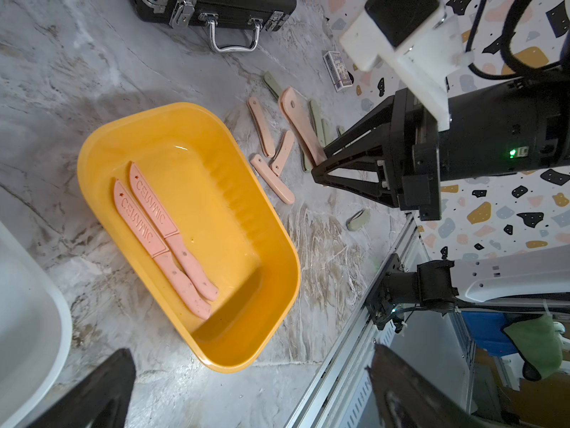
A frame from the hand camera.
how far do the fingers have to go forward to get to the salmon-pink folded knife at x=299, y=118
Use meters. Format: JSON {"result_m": 0.183}
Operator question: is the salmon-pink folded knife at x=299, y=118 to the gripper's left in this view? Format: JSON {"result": false}
